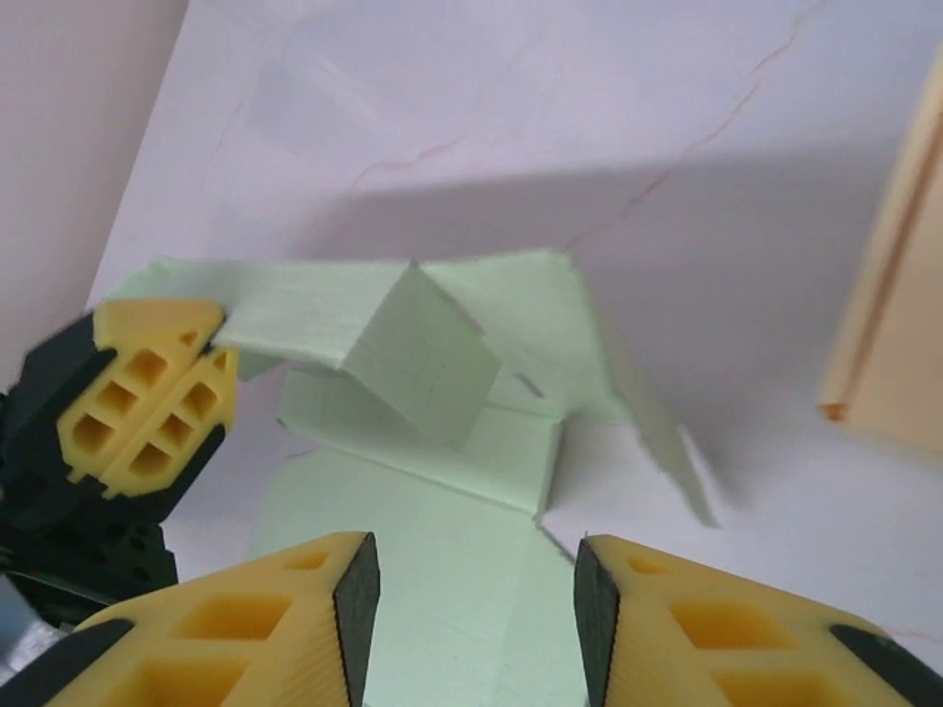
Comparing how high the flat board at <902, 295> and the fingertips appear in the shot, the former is higher.
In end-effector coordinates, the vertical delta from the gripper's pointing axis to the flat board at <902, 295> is 0.023 m up.
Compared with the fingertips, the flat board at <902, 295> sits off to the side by 0.102 m right.
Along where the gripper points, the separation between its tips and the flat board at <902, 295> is 0.061 m.
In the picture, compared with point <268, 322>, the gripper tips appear lower.
